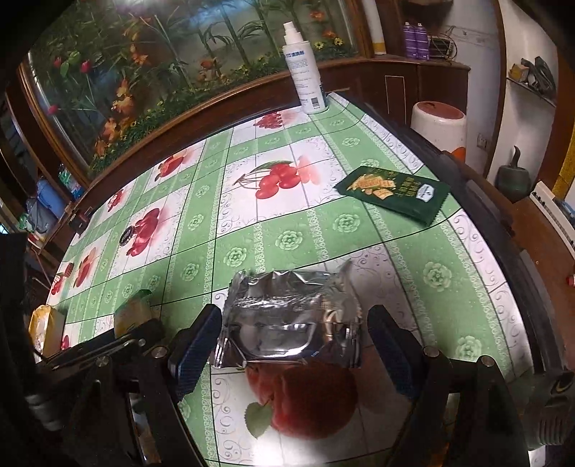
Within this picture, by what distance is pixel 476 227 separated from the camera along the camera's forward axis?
125mm

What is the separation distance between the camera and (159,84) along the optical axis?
0.733 m

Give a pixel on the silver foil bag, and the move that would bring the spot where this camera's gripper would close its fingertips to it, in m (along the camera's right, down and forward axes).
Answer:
(291, 323), offset (-0.002, 0.005, -0.012)

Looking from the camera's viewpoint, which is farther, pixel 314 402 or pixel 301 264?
pixel 301 264

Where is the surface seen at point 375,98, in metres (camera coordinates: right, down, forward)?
(0.442, -0.800, 0.935)

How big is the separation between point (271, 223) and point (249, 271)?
5.0cm

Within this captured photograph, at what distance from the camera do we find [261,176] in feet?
0.817

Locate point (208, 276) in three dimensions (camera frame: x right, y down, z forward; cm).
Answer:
(-7.4, 2.5, 18.3)

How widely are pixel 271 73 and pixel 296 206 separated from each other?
1014 mm

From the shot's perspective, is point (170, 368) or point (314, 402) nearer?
point (170, 368)

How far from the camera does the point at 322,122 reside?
0.302 meters

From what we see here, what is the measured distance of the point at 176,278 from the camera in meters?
0.194

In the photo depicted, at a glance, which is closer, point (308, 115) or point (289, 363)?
point (289, 363)

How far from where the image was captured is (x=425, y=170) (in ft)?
0.556

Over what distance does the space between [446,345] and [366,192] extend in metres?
0.133

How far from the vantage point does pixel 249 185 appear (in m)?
0.244

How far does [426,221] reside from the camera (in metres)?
0.144

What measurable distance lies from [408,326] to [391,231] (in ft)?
0.247
